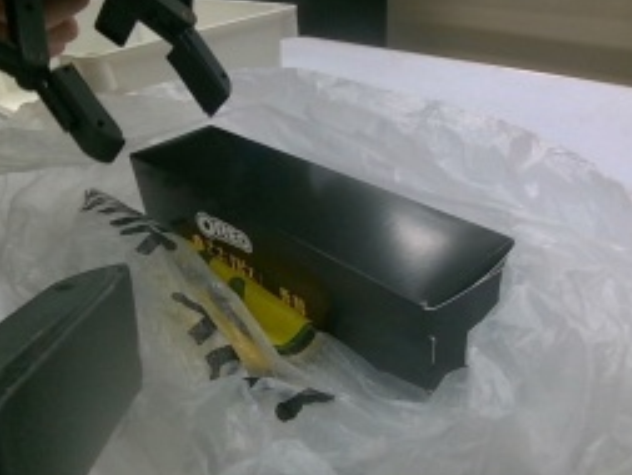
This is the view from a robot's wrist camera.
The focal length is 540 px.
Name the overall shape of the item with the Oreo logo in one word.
Rectangular

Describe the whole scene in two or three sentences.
A long black Oreo box sits on crumpled, translucent plastic, next to a clear wrapper with black markings and something yellow and green showing. Dark gripper fingers reach in from the upper left, and another dark object stands at the lower left. Pale surfaces are visible in the background.

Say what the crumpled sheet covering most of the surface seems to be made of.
Thin, translucent plastic

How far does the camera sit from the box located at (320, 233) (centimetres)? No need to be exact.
19 centimeters

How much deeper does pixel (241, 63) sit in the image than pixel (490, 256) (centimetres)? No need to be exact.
28 centimeters

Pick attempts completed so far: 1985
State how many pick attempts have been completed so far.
So far, 1985 pick attempts have been completed.

